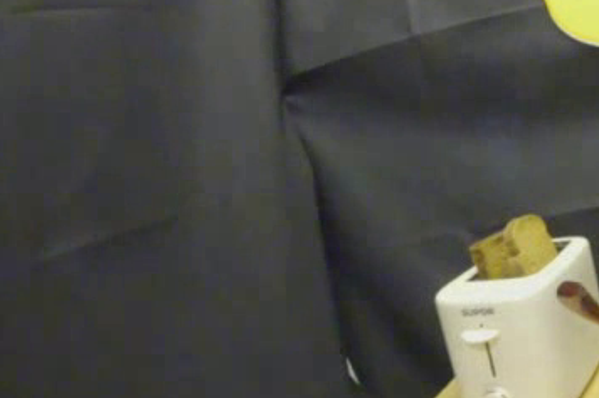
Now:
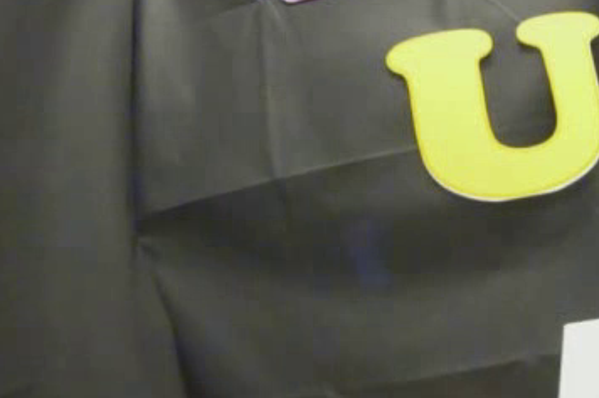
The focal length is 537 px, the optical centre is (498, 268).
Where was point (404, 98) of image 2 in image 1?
out of view
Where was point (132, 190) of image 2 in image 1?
[278, 55]
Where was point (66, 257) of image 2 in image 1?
[215, 108]
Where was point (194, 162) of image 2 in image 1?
[336, 27]
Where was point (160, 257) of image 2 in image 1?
[304, 113]
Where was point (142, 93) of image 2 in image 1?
out of view
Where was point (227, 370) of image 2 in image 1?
[364, 214]
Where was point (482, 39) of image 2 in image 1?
out of view
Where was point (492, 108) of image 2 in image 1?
out of view
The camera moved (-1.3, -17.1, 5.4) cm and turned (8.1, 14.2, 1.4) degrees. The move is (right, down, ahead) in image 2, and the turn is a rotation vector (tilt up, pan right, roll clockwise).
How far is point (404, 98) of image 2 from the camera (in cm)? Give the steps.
Same point in image 1: out of view, so can't triangulate
Estimated depth ≈ 82.5 cm
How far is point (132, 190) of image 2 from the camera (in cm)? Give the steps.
Same point in image 1: (278, 55)
Lens distortion: too large to triangulate
Estimated depth ≈ 76.4 cm
